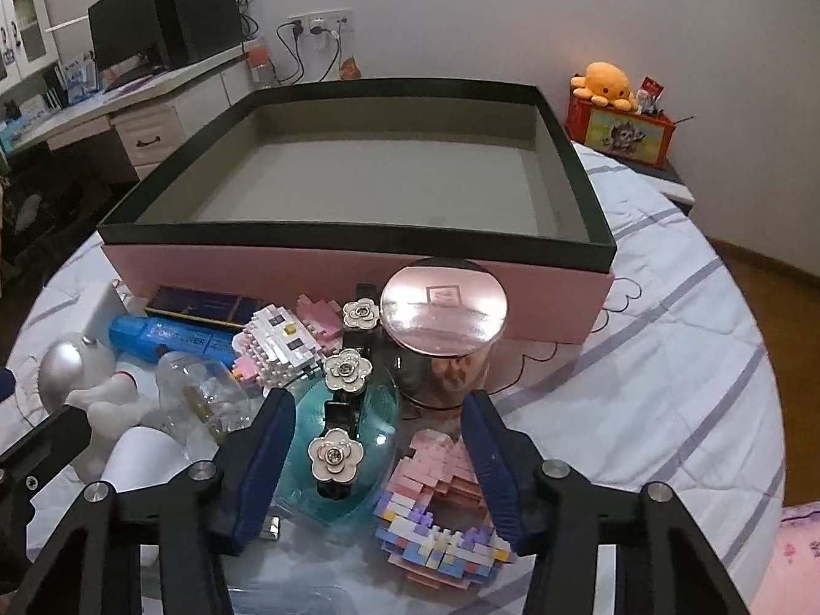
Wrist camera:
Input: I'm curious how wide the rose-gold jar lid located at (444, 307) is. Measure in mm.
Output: 44mm
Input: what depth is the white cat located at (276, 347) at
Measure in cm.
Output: 15.4cm
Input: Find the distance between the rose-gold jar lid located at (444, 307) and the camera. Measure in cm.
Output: 13.0cm
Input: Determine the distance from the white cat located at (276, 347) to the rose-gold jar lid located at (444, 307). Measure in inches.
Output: 2.8in
